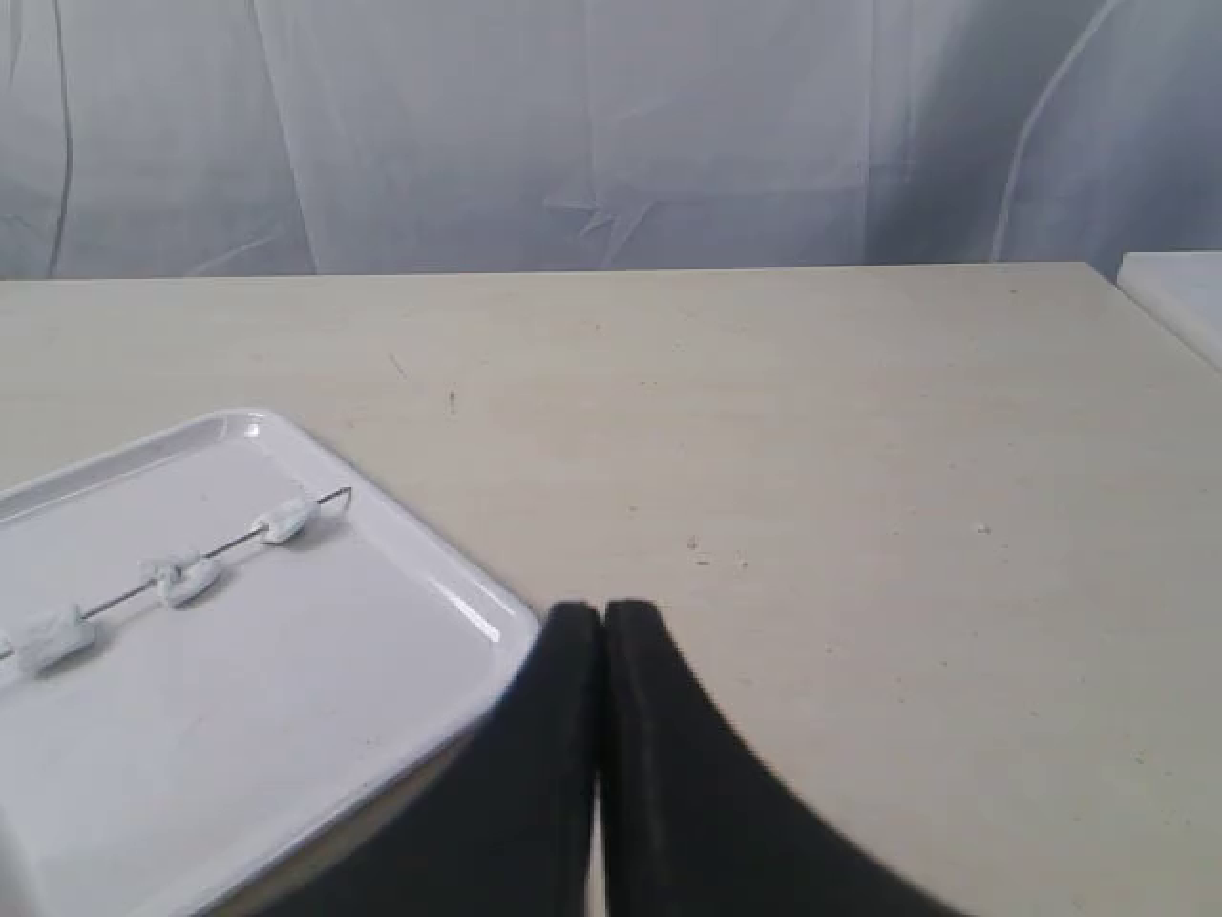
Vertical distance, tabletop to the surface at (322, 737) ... 0.0 cm
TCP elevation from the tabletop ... 18.0 cm
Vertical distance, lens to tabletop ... 27.0 cm
